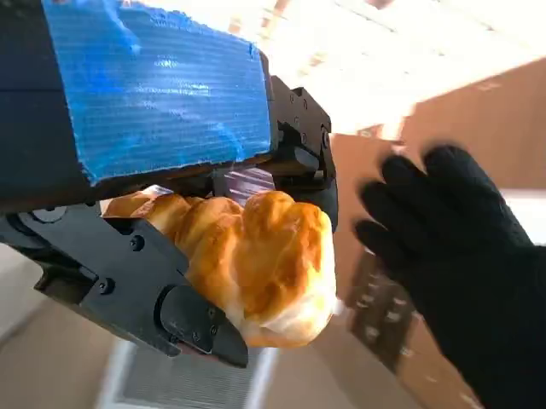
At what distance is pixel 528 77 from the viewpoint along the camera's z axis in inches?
83.76

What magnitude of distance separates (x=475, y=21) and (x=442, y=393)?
282.4cm

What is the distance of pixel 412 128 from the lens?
10.848ft

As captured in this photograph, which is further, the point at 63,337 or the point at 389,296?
the point at 389,296

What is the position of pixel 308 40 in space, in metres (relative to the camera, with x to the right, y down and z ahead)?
(0.394, -1.801, 3.599)

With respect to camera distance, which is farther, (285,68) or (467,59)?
(285,68)

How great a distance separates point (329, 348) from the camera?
8.565 ft

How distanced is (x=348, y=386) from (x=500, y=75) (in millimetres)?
2404

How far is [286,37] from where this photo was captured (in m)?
3.664

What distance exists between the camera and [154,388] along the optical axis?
1.182m

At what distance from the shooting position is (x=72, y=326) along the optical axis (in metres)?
1.718

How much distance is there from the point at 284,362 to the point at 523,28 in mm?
3057

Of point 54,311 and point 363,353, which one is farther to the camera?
point 363,353

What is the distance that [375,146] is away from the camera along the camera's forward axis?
3636 millimetres

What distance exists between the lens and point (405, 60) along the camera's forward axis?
3367mm

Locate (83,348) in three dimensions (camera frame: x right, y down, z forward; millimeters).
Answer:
(-895, 675, 1570)

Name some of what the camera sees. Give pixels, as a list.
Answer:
- blue tape [154,85]

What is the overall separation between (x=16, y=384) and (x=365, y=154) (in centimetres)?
340.2
